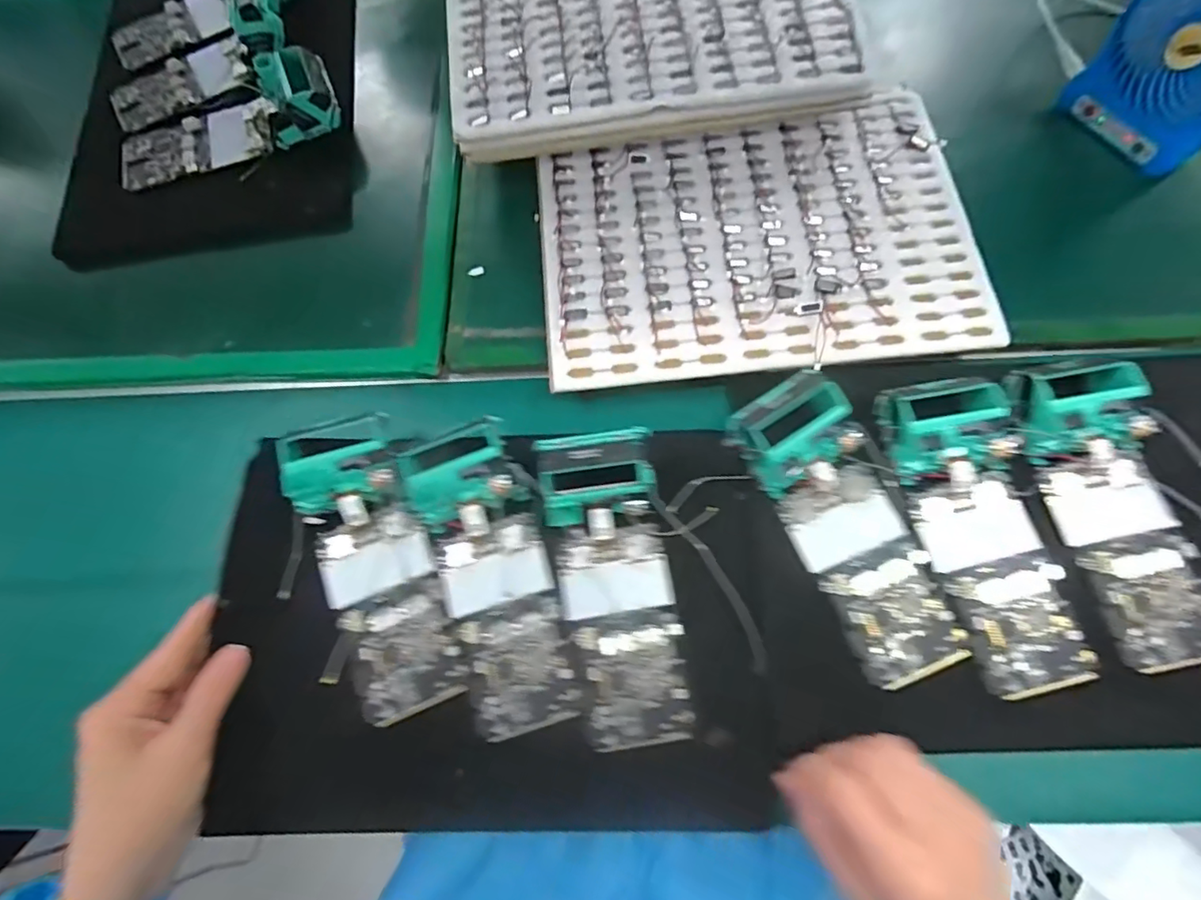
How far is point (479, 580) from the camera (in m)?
0.348
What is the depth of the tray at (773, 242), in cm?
42.7
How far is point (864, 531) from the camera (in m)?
0.340
